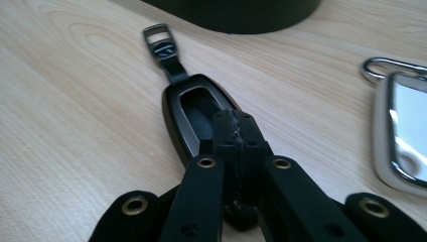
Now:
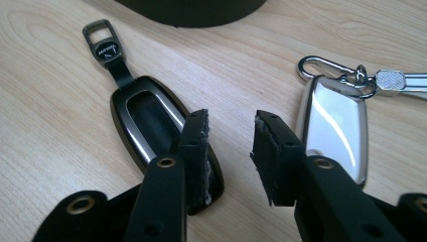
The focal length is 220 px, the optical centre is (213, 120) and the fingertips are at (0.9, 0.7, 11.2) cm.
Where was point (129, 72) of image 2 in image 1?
[184, 70]
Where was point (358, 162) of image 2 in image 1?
out of view
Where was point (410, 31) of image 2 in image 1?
out of view
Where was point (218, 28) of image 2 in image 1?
[271, 34]
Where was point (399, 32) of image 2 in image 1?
out of view
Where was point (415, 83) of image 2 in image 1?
out of view
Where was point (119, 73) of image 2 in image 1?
[173, 70]
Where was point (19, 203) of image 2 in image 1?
[70, 205]
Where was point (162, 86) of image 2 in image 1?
[217, 84]
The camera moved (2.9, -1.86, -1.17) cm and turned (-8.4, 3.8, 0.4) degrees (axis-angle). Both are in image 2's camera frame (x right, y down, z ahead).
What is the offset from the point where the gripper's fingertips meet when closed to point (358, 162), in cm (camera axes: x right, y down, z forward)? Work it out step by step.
Same point in image 1: out of view, so can't triangulate
Estimated depth: about 12.3 cm
Right of the camera = (x - centre x) * depth / focal length = (358 - 213) * 12.3 / 220 = 8.1 cm
Down from the camera = (y - centre y) * depth / focal length = (162 - 120) * 12.3 / 220 = 2.3 cm
Offset = (right, down, depth) - fingertips = (8.1, 2.3, 12.3) - (0.9, 0.7, 11.2) = (7.2, 1.6, 1.1) cm
Between the fingers? no
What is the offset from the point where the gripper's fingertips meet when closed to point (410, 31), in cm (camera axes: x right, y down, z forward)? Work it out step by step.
Same point in image 1: out of view, so can't triangulate
Estimated depth: about 17.9 cm
Right of the camera: about 16.2 cm
Down from the camera: about -7.3 cm
Offset = (right, down, depth) - fingertips = (16.2, -7.3, 17.9) - (0.9, 0.7, 11.2) = (15.3, -8.0, 6.7) cm
Between the fingers? no
